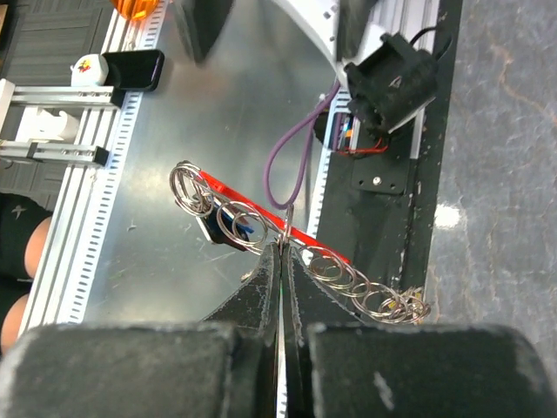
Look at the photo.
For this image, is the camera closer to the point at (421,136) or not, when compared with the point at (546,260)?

No.

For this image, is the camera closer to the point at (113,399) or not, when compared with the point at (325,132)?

Yes.

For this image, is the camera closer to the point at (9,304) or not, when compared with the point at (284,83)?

No.

